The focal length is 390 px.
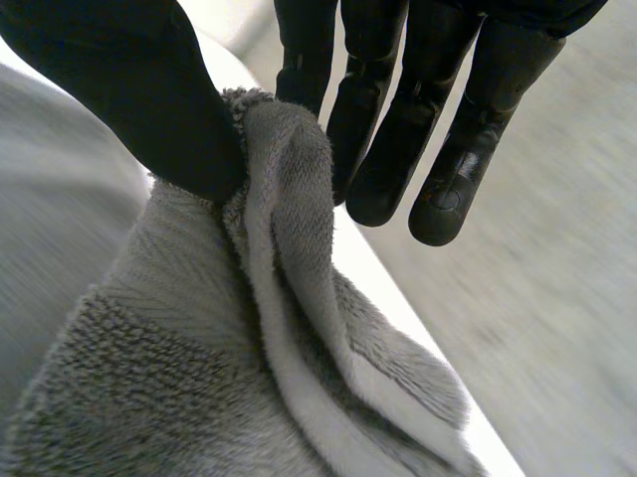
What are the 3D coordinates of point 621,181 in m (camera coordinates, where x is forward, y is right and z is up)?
(0.485, 0.383, 0.068)

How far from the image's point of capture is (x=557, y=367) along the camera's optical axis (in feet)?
1.660

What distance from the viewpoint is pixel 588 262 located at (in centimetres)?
49.7

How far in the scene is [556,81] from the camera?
0.533 metres

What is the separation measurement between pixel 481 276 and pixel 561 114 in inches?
9.70

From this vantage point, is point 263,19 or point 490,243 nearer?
point 490,243

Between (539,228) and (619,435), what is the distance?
0.265 m

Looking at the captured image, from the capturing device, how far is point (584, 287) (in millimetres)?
497

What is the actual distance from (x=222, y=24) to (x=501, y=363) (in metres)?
0.825

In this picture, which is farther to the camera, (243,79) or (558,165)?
(243,79)

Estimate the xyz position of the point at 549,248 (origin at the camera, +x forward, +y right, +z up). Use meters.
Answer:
(0.522, 0.315, -0.018)

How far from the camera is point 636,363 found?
464 mm

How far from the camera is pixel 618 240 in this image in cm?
48.2

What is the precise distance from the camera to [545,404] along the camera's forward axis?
509mm

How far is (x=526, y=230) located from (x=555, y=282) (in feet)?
0.260

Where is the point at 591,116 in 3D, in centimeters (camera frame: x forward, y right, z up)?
(50.8, 36.2, 15.6)

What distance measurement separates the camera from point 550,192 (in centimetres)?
52.7

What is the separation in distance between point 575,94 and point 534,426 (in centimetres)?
44.6

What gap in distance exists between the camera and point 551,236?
0.522m

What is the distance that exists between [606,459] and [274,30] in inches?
36.03

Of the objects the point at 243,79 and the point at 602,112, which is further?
the point at 243,79
